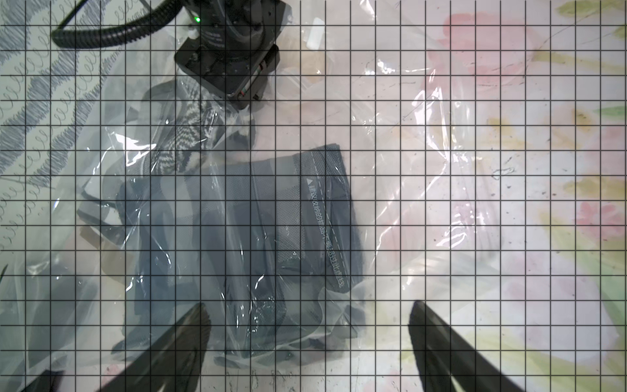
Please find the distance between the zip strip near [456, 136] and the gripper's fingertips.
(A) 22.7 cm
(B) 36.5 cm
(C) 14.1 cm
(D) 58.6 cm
(A)
